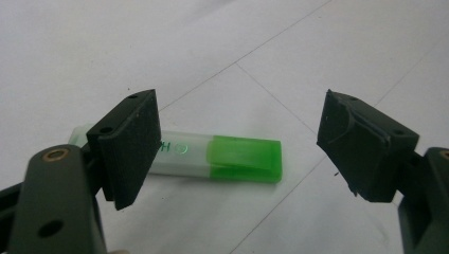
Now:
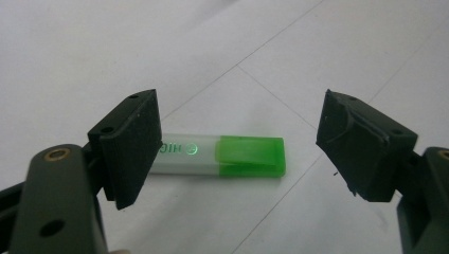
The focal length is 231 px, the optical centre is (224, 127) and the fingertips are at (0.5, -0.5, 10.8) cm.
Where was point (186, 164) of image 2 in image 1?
[175, 164]
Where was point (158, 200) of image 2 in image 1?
[143, 202]
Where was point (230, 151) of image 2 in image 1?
[223, 153]
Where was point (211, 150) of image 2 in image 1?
[202, 150]
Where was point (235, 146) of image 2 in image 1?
[228, 147]
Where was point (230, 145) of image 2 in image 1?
[223, 146]
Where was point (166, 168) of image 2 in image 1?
[154, 168]
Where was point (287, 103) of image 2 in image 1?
[286, 104]
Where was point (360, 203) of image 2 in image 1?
[360, 211]
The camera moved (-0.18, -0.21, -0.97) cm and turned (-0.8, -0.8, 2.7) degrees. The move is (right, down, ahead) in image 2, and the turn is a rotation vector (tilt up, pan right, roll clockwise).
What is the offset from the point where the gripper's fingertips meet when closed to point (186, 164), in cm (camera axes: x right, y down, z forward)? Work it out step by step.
Match in image 1: (175, 164)
Lens distortion: small
Without the rotation = (175, 164) rotated by (0.8, 0.8, -2.7) degrees = (180, 163)
Shift in x = 180 - 186 = -6 px, too small to triangulate
Estimated depth: about 13.8 cm
Right of the camera = (x - centre x) * depth / focal length = (186 - 224) * 13.8 / 231 = -2.3 cm
Down from the camera = (y - centre y) * depth / focal length = (164 - 127) * 13.8 / 231 = 2.2 cm
From the fingertips = (right, down, depth) - fingertips = (-2.3, 2.2, 13.8) - (0.5, -0.5, 10.8) = (-2.8, 2.7, 3.0) cm
Between the fingers? no
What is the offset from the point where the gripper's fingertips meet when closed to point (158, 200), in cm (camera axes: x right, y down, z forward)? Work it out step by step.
Match in image 1: (143, 202)
Lens distortion: small
Without the rotation = (143, 202) rotated by (0.8, 0.8, -2.7) degrees = (150, 202)
Shift in x = 150 - 158 = -8 px, too small to triangulate
Estimated depth: about 13.7 cm
Right of the camera = (x - centre x) * depth / focal length = (158 - 224) * 13.7 / 231 = -3.9 cm
Down from the camera = (y - centre y) * depth / focal length = (200 - 127) * 13.7 / 231 = 4.3 cm
From the fingertips = (right, down, depth) - fingertips = (-3.9, 4.3, 13.7) - (0.5, -0.5, 10.8) = (-4.4, 4.8, 2.9) cm
Between the fingers? no
